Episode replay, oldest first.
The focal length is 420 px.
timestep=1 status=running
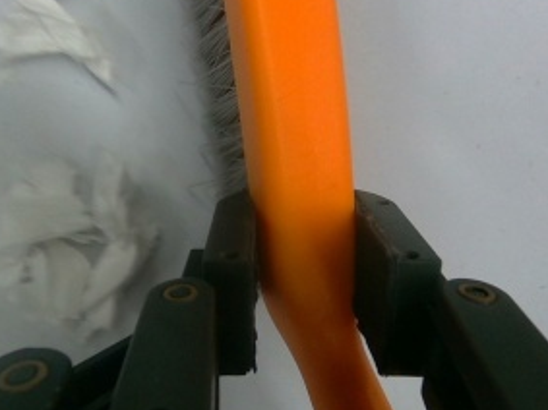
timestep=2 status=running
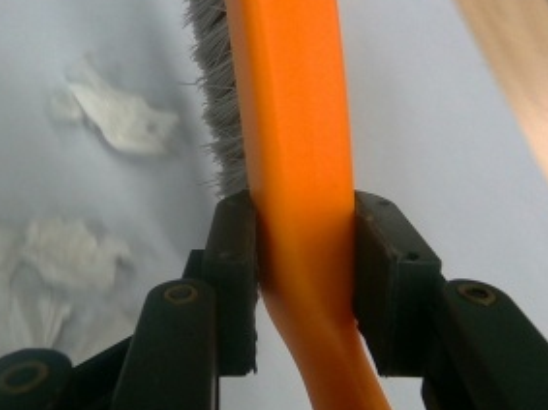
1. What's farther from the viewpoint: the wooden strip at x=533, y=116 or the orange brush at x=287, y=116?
From the camera's viewpoint, the farther of the wooden strip at x=533, y=116 and the orange brush at x=287, y=116 is the wooden strip.
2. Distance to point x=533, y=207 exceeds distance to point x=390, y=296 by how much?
The distance from the camera to point x=533, y=207 exceeds that to point x=390, y=296 by 16.8 cm.
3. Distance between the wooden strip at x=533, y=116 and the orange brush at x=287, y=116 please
From the wooden strip at x=533, y=116 to the orange brush at x=287, y=116 it is 25.7 cm.
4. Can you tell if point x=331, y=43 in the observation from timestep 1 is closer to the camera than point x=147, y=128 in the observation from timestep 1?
yes
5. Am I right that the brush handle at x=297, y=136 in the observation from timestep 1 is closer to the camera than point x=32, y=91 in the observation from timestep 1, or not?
yes
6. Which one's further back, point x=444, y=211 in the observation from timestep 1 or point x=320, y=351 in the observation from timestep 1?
In terms of distance to the camera, between point x=444, y=211 in the observation from timestep 1 and point x=320, y=351 in the observation from timestep 1 the larger belongs to point x=444, y=211 in the observation from timestep 1.
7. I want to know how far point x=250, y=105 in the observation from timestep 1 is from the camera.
Looking through the camera, point x=250, y=105 in the observation from timestep 1 is about 9.1 cm away.
